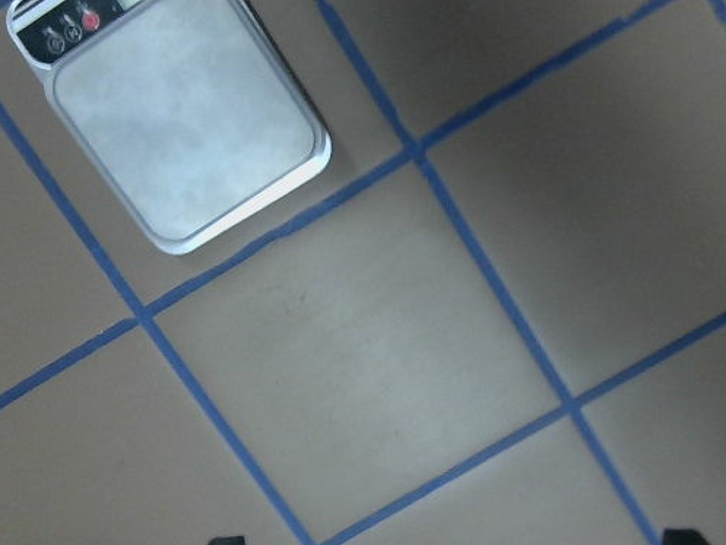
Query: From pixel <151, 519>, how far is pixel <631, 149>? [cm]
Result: 44.8 centimeters
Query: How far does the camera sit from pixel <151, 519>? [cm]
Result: 51.3 centimeters
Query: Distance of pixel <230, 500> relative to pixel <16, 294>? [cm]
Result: 21.3 centimeters
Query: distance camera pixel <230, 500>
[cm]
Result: 51.0 centimeters
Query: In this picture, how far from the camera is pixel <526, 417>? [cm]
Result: 49.8 centimeters
